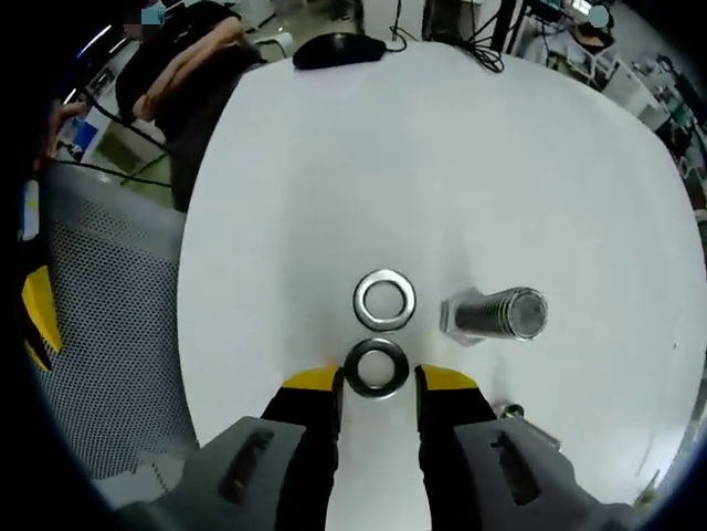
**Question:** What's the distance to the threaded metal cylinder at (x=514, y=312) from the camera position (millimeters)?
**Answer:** approx. 64 mm

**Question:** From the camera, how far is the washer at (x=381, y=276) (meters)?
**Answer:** approx. 0.136 m

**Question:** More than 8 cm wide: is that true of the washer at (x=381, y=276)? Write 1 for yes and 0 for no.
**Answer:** 0

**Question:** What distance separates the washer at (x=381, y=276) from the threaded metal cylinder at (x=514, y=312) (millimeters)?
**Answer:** approx. 83 mm

